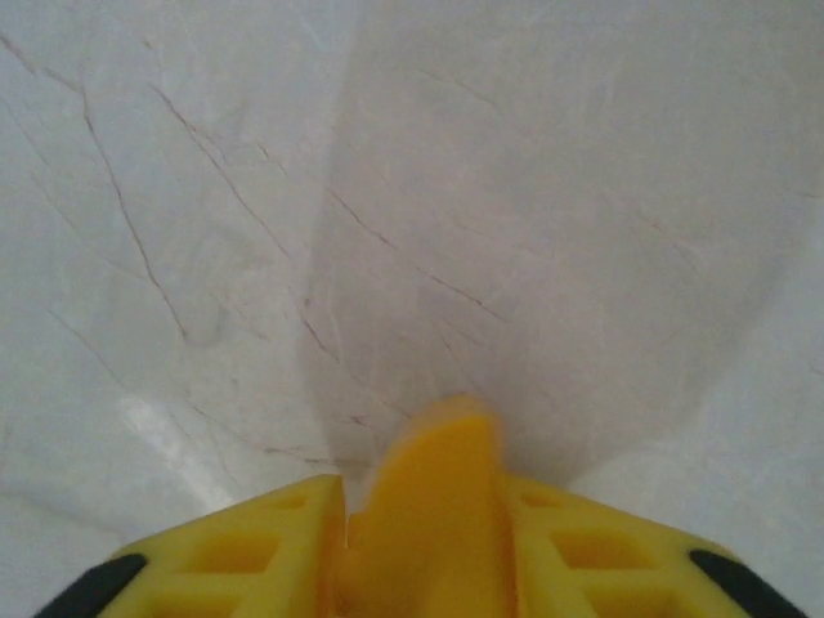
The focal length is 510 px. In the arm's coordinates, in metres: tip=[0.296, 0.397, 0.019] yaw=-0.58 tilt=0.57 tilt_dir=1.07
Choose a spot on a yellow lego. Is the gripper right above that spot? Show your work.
Yellow lego: pixel (456, 537)
Going straight down, the gripper lands at: (414, 501)
Error right in the image ~ 0.007 m
Error up in the image ~ 0.001 m
Image right, in the arm's axes = (cos(yaw), sin(yaw)) = (cos(-0.58), sin(-0.58)) = (0.836, -0.548)
Image up, in the arm's axes = (-sin(yaw), cos(yaw)) = (0.548, 0.836)
Move = error right * image right + error up * image up = 0.007 * (0.836, -0.548) + 0.001 * (0.548, 0.836) = (0.006, -0.003) m
Goal = tip + move = (0.296, 0.397) + (0.006, -0.003) = (0.302, 0.394) m
Length of the move = sqrt(0.006**2 + (-0.003)**2) = 0.007 m
Lined up (within 0.02 m)? 0.007 < 0.02, so yes
